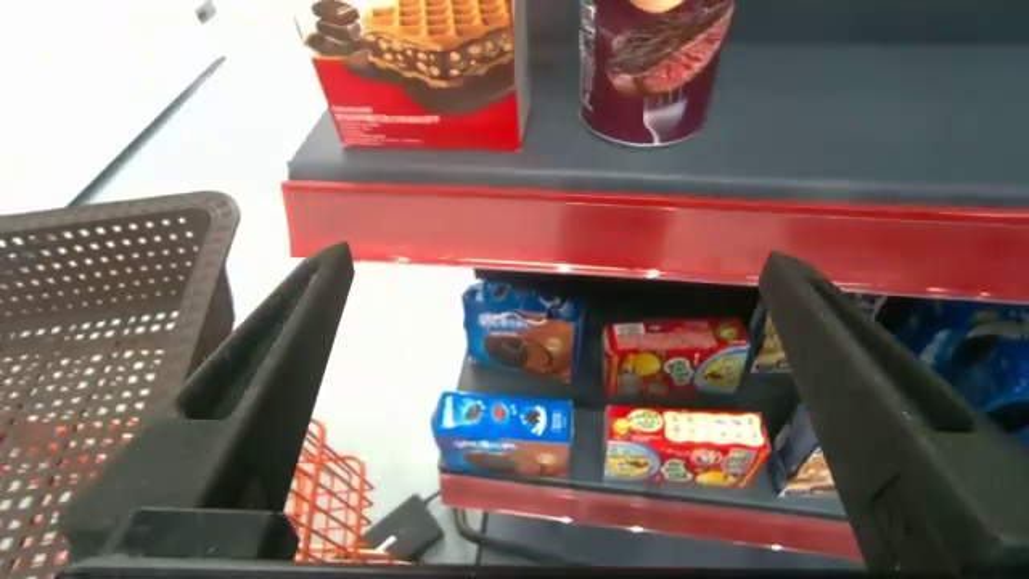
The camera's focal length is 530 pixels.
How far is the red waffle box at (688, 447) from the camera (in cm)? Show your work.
Real span ≈ 14.3 cm
Endpoints: (606, 443), (769, 451)
Span in pixels = √((769 − 606)² + (451 − 443)²) = 163 px
Distance from the camera = focal length × real span ÷ span in pixels = 530 × 14.3 ÷ 163 = 46.5 cm
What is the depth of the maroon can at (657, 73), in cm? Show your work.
Real span ≈ 5.9 cm
Endpoints: (581, 73), (714, 73)
Span in pixels = 714 − 581 = 133 px
Distance from the camera = focal length × real span ÷ span in pixels = 530 × 5.9 ÷ 133 = 23.5 cm
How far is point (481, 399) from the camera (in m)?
0.510
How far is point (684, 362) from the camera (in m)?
0.556
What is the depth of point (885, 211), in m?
0.220
